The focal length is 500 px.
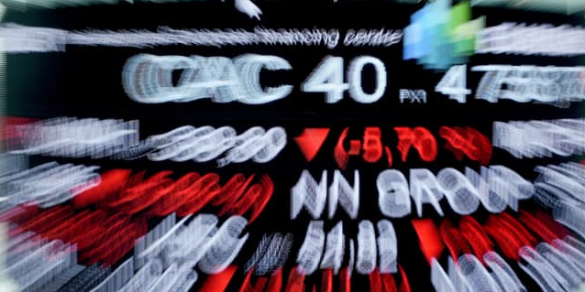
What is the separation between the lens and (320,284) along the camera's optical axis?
2.77 metres

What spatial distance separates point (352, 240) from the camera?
2.79 metres

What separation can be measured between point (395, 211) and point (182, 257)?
4.03ft

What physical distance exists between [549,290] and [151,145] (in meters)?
2.55

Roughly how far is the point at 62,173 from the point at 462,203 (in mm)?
2342

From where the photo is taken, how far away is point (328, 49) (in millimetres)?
2768

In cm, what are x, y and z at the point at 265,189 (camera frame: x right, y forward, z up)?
(-15, 280, -24)

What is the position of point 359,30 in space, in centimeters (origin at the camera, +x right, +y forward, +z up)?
(37, 278, 64)

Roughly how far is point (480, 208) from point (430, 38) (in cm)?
104

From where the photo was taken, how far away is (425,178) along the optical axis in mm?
2844

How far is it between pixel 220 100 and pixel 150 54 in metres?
0.47

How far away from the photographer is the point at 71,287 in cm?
292

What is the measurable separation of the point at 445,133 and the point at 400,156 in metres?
0.30

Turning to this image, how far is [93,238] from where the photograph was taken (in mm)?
2899

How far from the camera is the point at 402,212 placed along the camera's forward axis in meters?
2.83

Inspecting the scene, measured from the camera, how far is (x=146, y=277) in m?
2.80

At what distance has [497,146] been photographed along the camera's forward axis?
9.66 ft

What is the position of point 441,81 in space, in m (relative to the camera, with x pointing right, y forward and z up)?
(0.85, 2.86, 0.37)
